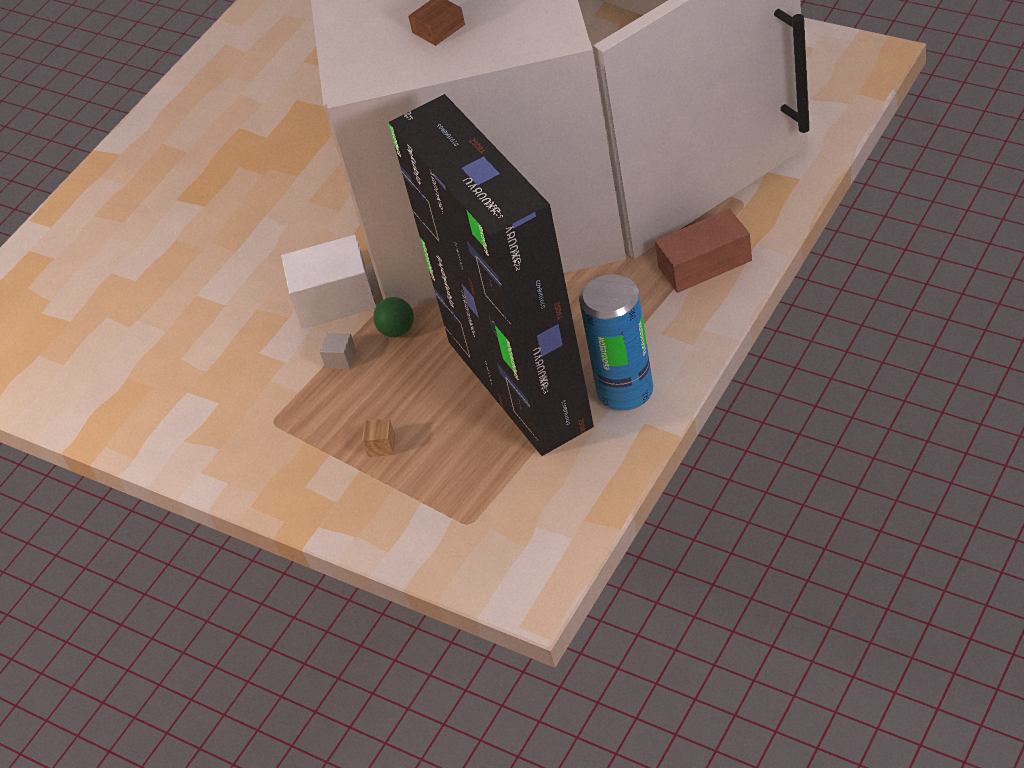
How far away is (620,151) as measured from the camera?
1710mm

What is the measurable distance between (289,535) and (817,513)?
3.110 ft

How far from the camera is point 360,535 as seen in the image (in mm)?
1646

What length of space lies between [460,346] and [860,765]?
777mm

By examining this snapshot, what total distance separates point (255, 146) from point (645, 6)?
0.463 meters

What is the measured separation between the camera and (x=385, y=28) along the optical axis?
5.551ft

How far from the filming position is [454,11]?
1.657 metres

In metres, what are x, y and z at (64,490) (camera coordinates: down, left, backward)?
(0.153, 0.643, -2.628)

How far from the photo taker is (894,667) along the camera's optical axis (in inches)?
87.57

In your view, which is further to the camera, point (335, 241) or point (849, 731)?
point (849, 731)

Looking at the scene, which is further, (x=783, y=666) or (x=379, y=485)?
(x=783, y=666)

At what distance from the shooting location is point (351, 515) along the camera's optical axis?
5.456 feet

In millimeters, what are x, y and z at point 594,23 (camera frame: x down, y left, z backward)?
(-409, -94, -2074)

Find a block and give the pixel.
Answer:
[436,20]

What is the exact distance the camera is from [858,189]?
2.770 meters

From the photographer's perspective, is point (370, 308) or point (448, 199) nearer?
point (448, 199)

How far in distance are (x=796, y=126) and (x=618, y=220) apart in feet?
0.728

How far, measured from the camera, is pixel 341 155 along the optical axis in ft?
5.508

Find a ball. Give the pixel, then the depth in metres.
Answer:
(393,317), 1.771 metres
